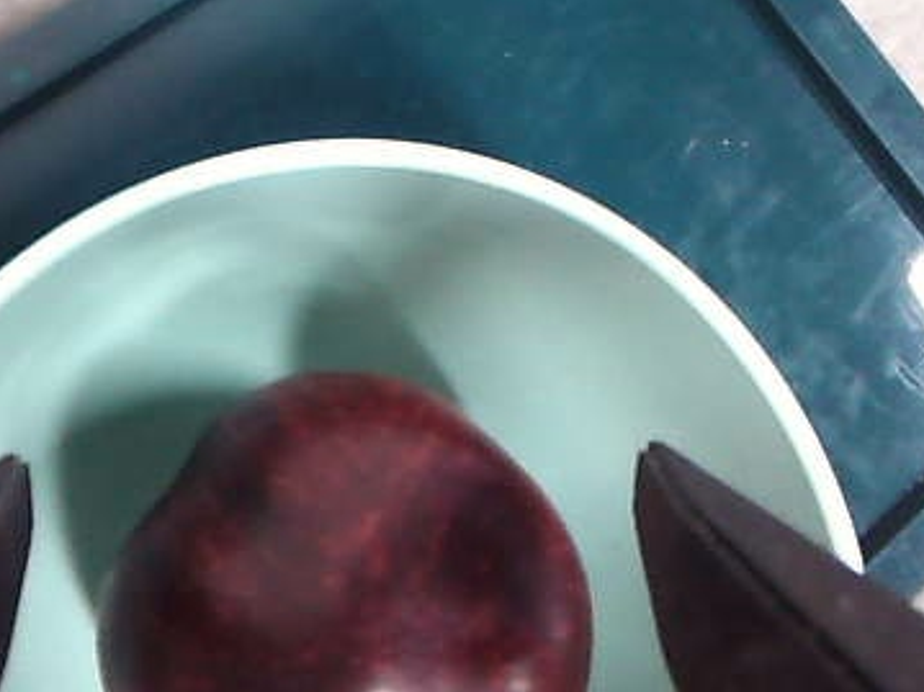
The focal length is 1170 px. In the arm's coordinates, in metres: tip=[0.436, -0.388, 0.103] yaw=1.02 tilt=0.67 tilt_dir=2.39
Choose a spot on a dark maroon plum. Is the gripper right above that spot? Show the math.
Dark maroon plum: pixel (346, 600)
Going straight down, the gripper lands at: (335, 488)
Offset right in the image ~ 0.001 m
Offset up in the image ~ -0.013 m
Image right, in the arm's axes = (cos(yaw), sin(yaw)) = (cos(1.02), sin(1.02)) = (0.523, 0.852)
Image up, in the arm's axes = (-sin(yaw), cos(yaw)) = (-0.852, 0.523)
Move = offset right * image right + offset up * image up = 0.001 * (0.523, 0.852) + (-0.013) * (-0.852, 0.523) = (0.012, -0.006) m
Goal = tip + move = (0.436, -0.388) + (0.012, -0.006) = (0.448, -0.394) m
Length of the move = sqrt(0.012**2 + (-0.006)**2) = 0.013 m
Lined up (within 0.02 m)? 0.013 < 0.02, so yes
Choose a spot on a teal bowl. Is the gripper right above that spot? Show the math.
Teal bowl: pixel (590, 330)
Going straight down, the gripper lands at: (335, 488)
Offset right in the image ~ 0.038 m
Offset up in the image ~ 0.022 m
Image right, in the arm's axes = (cos(yaw), sin(yaw)) = (cos(1.02), sin(1.02)) = (0.523, 0.852)
Image up, in the arm's axes = (-sin(yaw), cos(yaw)) = (-0.852, 0.523)
Move = offset right * image right + offset up * image up = 0.038 * (0.523, 0.852) + 0.022 * (-0.852, 0.523) = (0.001, 0.044) m
Goal = tip + move = (0.436, -0.388) + (0.001, 0.044) = (0.437, -0.344) m
Length of the move = sqrt(0.001**2 + 0.044**2) = 0.044 m
Lined up (within 0.02 m)? 0.044 >= 0.02, so no
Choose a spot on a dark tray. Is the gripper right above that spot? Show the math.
Dark tray: pixel (655, 47)
Going straight down, the gripper lands at: (335, 488)
Offset right in the image ~ 0.067 m
Offset up in the image ~ 0.081 m
Image right, in the arm's axes = (cos(yaw), sin(yaw)) = (cos(1.02), sin(1.02)) = (0.523, 0.852)
Image up, in the arm's axes = (-sin(yaw), cos(yaw)) = (-0.852, 0.523)
Move = offset right * image right + offset up * image up = 0.067 * (0.523, 0.852) + 0.081 * (-0.852, 0.523) = (-0.034, 0.099) m
Goal = tip + move = (0.436, -0.388) + (-0.034, 0.099) = (0.402, -0.289) m
Length of the move = sqrt((-0.034)**2 + 0.099**2) = 0.105 m
Lined up (within 0.02 m)? 0.105 >= 0.02, so no
